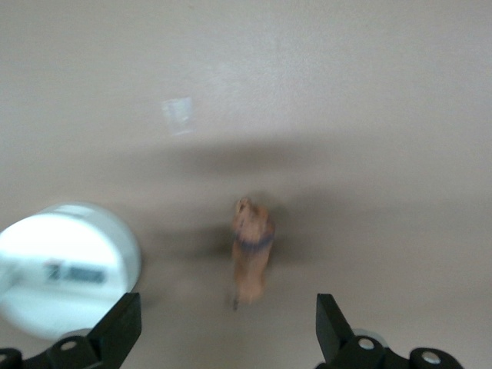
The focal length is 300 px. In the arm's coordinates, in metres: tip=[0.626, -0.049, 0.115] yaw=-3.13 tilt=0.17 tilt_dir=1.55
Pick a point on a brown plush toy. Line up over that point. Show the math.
Brown plush toy: pixel (254, 227)
Where the gripper would land: (235, 248)
Error right in the picture: about 0.015 m
Error up in the picture: about 0.021 m
Picture right, in the arm's axes = (cos(yaw), sin(yaw)) = (cos(-3.13), sin(-3.13)) = (-1.000, -0.012)
Picture up, in the arm's axes = (-sin(yaw), cos(yaw)) = (0.012, -1.000)
Move = error right * picture right + error up * picture up = 0.015 * (-1.000, -0.012) + 0.021 * (0.012, -1.000) = (-0.015, -0.021) m
Goal = tip + move = (0.626, -0.049) + (-0.015, -0.021) = (0.611, -0.070) m
Distance to move = sqrt((-0.015)^2 + (-0.021)^2) = 0.026 m
Lined up already (within 0.02 m)? 0.026 >= 0.02, so no
